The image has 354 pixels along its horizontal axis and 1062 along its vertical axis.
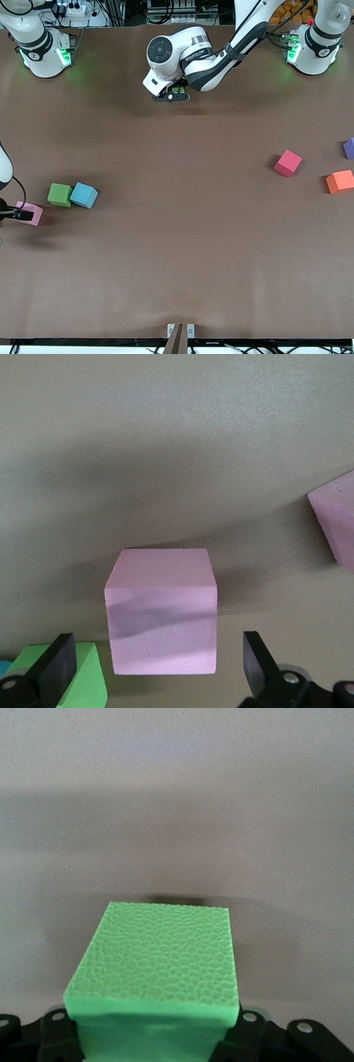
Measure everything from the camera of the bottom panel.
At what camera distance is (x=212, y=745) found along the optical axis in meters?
0.13

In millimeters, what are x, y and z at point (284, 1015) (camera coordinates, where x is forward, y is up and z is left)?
(213, -97, -80)

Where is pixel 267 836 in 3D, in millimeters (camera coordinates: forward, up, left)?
(152, 25, -47)

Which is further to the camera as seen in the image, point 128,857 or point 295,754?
point 128,857

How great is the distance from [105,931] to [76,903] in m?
0.07

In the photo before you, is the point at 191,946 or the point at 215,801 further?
the point at 215,801

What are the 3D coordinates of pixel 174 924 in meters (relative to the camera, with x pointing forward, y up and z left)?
(0.132, -0.018, 0.001)

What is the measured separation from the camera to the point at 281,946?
0.18 meters

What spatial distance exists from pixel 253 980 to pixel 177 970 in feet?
0.36

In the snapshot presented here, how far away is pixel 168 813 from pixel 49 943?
4.94 inches

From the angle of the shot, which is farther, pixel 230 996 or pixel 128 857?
pixel 128 857

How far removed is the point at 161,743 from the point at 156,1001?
4.40 inches

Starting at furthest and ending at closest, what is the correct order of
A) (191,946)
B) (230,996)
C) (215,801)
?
1. (215,801)
2. (191,946)
3. (230,996)

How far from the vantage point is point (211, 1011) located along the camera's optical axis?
98mm

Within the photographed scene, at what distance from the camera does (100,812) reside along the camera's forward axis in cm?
15.5

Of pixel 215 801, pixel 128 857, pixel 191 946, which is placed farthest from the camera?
pixel 128 857

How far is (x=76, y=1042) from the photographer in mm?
91

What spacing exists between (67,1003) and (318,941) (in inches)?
5.86

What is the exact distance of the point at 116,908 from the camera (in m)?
0.14

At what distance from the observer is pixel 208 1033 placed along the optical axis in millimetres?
103

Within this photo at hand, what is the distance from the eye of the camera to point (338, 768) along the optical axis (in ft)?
0.44

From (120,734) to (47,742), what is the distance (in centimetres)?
3.7

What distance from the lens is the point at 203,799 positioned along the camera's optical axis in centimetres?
14.6
